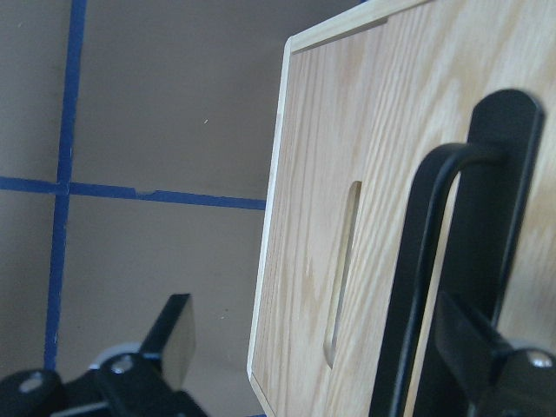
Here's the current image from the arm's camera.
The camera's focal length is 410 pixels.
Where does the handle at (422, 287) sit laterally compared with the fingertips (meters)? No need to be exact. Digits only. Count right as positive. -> 0.04
